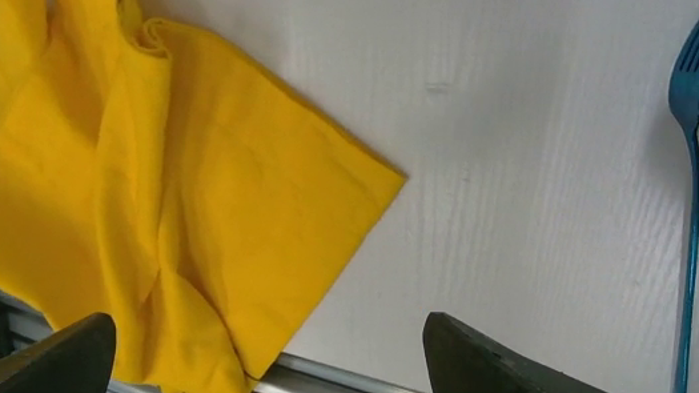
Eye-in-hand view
Question: How much further along its pointing direction must the tool tip go to reach the level of the cloth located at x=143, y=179?
A. 242 mm
B. 146 mm
Answer: B. 146 mm

Question: Project the fingertip-to-thin blue utensil vector onto the approach axis: how long is it?
A. 36 mm
B. 90 mm
C. 143 mm
D. 57 mm
Answer: B. 90 mm

Question: Would the tool's pointing direction hit within 50 mm of the cloth?
A. No
B. Yes
Answer: A. No

